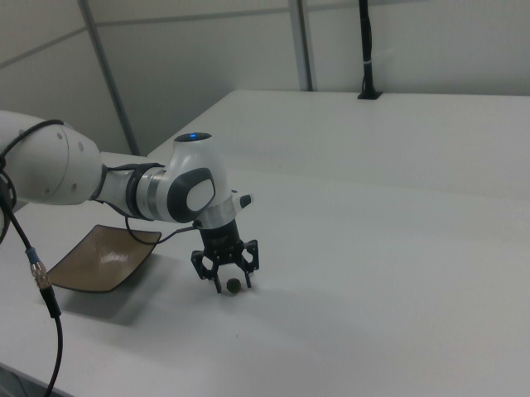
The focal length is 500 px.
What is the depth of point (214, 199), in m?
0.934
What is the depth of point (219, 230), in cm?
97.0
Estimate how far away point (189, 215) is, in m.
0.860
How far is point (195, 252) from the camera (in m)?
1.039
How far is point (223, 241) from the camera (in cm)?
98.0
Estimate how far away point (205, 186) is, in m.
0.876
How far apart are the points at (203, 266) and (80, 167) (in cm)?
45.7
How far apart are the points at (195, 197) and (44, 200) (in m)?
0.266
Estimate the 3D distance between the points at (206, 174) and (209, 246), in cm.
17.2
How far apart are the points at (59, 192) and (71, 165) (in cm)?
3.8
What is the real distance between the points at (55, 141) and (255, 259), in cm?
50.9
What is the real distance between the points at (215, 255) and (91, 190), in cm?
37.8
